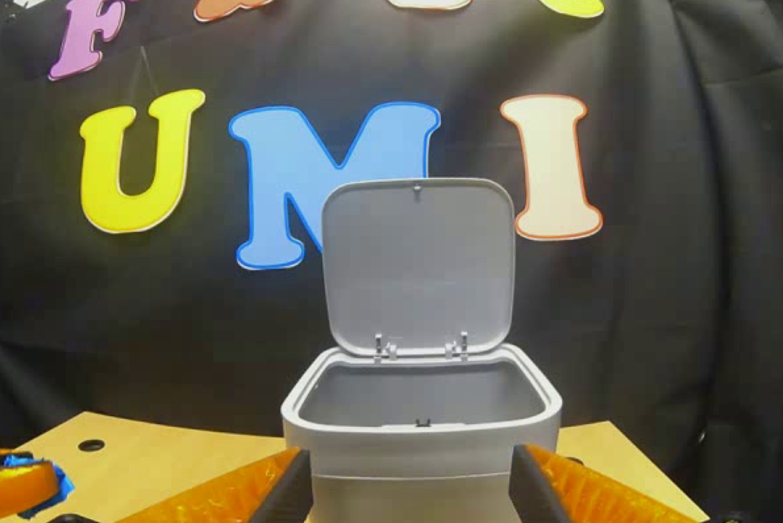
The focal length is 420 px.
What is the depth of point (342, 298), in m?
0.437
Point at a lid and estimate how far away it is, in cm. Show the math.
Position in the image: (420, 239)
Endpoints: (324, 266), (513, 266)
Size in the image = 513 - 324 = 189 px
Real size ≈ 19.6 cm
Depth = focal length * real size / size in the image = 420 * 19.6 / 189 = 43.6 cm
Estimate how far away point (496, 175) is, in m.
0.666
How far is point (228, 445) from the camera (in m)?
0.614
